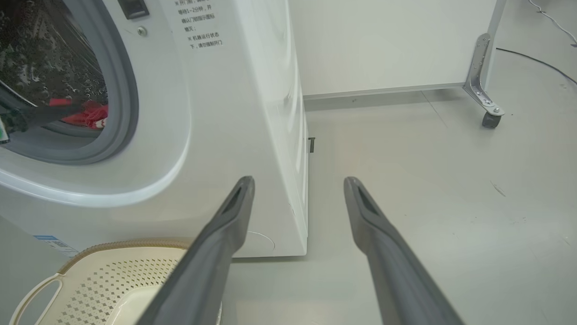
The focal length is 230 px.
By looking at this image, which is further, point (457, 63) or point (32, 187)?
point (457, 63)

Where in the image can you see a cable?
(559, 70)

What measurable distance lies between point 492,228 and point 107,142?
2.230ft

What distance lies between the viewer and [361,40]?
676 millimetres

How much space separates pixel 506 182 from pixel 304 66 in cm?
62.4

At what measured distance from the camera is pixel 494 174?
1.791ft

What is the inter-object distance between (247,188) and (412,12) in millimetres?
749

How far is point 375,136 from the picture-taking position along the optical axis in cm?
71.6

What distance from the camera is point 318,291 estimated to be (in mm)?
415

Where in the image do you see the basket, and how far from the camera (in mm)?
[126,245], 389 mm

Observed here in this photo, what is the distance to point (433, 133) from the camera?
2.256 ft

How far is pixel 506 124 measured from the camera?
66.8cm

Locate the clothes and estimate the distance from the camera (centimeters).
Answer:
(86,116), 34.6 centimeters

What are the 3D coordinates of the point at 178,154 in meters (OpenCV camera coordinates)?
(-0.138, -0.011, 0.289)

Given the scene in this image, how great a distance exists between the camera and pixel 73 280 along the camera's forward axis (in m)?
0.379

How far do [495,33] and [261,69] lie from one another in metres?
0.784

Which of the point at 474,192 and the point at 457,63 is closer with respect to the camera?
the point at 474,192

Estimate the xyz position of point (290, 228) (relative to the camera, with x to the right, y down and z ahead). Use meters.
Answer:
(0.003, 0.105, 0.369)

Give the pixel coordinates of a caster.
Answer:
[488, 116]

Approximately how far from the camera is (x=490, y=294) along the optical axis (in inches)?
14.70

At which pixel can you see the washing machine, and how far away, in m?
[215, 134], 0.247 m

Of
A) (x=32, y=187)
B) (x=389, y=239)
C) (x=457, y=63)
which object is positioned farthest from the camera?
(x=457, y=63)
